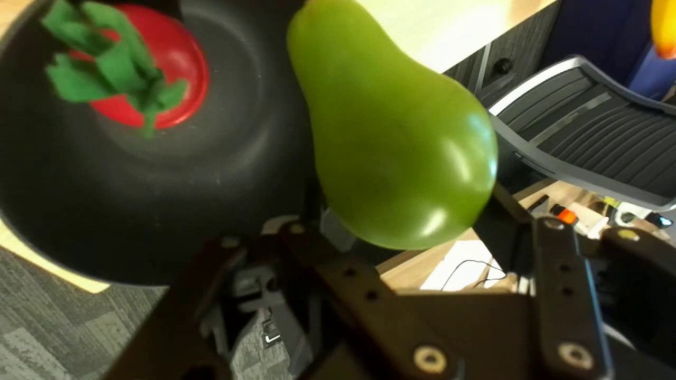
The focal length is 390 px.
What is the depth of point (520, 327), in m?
0.084
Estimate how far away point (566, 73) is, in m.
1.141
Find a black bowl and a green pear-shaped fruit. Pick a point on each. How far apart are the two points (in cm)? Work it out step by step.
Black bowl: pixel (118, 199), depth ≈ 20.8 cm
Green pear-shaped fruit: pixel (404, 135), depth ≈ 12.3 cm
Offset across the image ≈ 14.1 cm
Depth offset = 20.8 − 12.3 = 8.5 cm
Total distance = √(offset across the image² + depth offset²) = √(14.1² + 8.5²) = 16.5 cm
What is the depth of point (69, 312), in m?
1.172
